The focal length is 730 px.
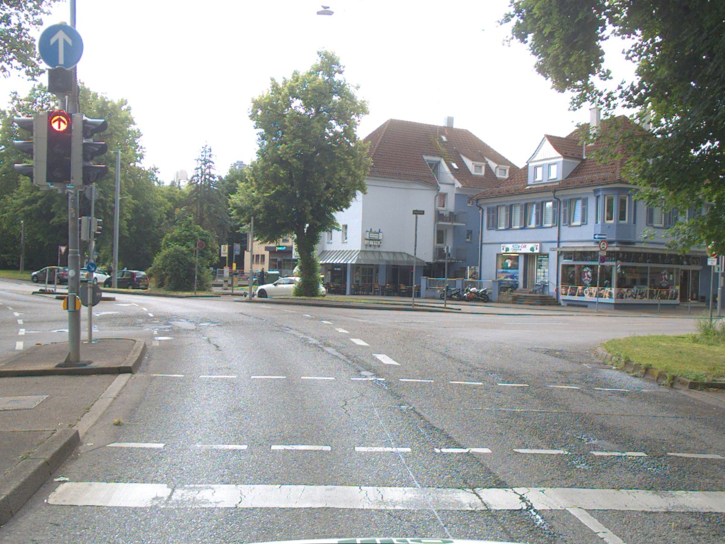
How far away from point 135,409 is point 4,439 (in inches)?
77.5

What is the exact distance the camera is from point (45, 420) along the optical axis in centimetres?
700

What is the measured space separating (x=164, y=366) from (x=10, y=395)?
273cm

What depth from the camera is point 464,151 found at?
6437cm

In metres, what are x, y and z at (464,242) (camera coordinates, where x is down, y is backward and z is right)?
(-2.37, -61.26, 8.56)

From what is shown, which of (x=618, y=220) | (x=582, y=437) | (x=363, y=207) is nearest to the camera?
(x=582, y=437)

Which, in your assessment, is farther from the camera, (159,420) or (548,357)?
(548,357)

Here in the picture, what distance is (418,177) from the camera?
5864cm

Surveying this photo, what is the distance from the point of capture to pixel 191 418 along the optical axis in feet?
24.1

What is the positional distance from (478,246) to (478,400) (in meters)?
53.9

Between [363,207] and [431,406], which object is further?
[363,207]

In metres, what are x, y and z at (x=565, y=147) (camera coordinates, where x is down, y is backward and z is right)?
(-8.00, -49.39, 13.68)

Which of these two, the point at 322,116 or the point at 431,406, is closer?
the point at 431,406

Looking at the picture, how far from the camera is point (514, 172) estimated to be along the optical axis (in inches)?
2580

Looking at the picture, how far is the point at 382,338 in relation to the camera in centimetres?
1696

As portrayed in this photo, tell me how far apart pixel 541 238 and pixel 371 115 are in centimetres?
1662

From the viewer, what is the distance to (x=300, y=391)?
9086mm

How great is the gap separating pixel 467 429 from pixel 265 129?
1161 inches

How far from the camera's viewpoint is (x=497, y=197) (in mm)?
52810

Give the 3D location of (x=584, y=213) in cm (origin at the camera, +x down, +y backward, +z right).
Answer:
(-348, -4584, 1390)

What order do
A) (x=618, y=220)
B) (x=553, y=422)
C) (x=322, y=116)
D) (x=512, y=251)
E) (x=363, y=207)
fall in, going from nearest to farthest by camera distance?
(x=553, y=422) → (x=322, y=116) → (x=618, y=220) → (x=512, y=251) → (x=363, y=207)

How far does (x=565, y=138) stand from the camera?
2120 inches

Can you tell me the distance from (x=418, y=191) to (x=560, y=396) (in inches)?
1952
